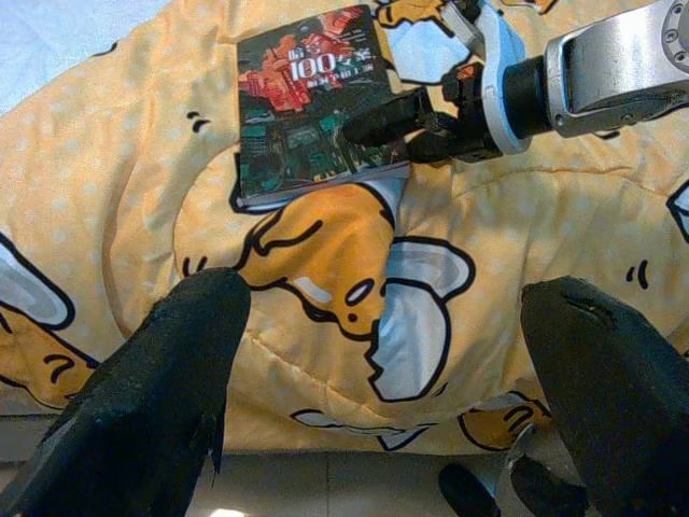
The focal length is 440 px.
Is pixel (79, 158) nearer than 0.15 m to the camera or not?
No.
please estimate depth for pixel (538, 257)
0.369 m.
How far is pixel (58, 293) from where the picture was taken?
0.350 m.
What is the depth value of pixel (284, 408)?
0.419 m.
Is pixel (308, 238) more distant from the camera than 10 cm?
Yes.
